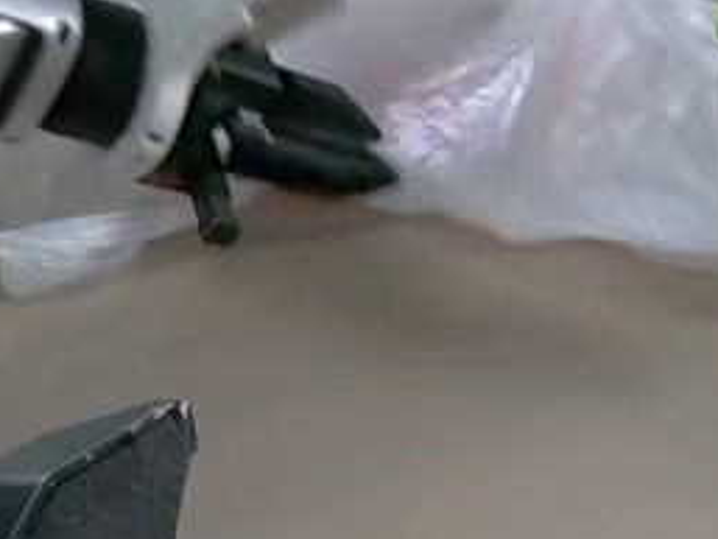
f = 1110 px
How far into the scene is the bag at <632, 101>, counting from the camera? 38.6 cm
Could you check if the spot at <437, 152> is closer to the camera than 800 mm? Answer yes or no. yes
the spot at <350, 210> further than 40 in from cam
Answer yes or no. no
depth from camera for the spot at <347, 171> 42.3 cm
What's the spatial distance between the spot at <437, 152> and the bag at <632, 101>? 7.6 cm
